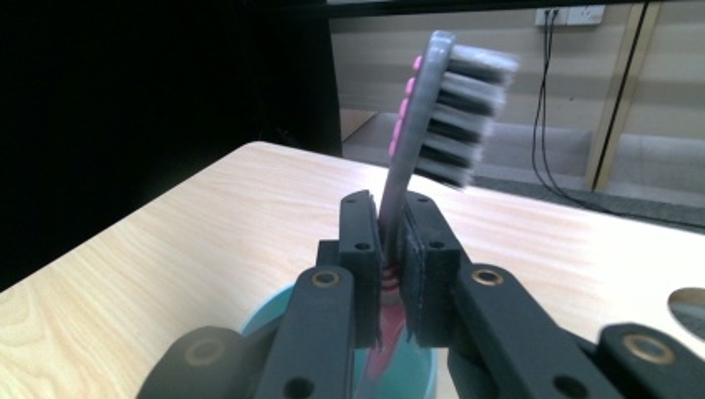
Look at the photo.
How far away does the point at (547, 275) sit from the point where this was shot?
281 millimetres
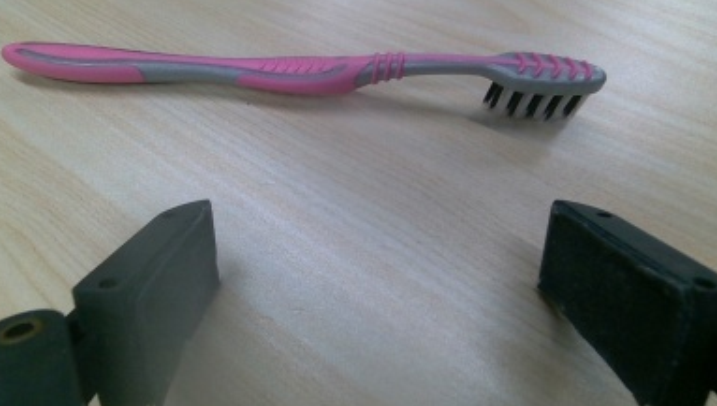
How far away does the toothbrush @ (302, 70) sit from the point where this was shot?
123 millimetres
